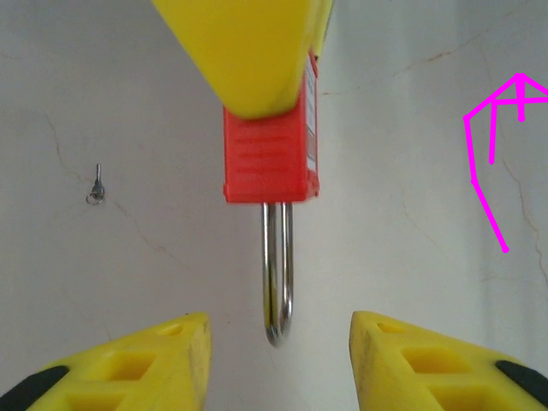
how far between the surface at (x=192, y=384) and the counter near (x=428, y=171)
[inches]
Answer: 7.9 inches
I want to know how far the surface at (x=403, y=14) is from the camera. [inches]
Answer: 8.8 inches
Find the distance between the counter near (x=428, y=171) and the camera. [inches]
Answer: 8.7 inches
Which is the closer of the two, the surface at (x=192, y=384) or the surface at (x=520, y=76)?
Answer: the surface at (x=192, y=384)
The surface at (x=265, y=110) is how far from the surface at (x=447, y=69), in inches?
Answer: 7.6 inches
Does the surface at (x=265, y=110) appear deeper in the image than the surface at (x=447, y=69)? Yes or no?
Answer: no
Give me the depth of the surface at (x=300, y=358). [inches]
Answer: 10.1 inches
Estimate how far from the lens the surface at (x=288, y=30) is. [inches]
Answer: 2.4 inches
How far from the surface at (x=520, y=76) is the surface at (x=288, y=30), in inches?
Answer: 8.2 inches
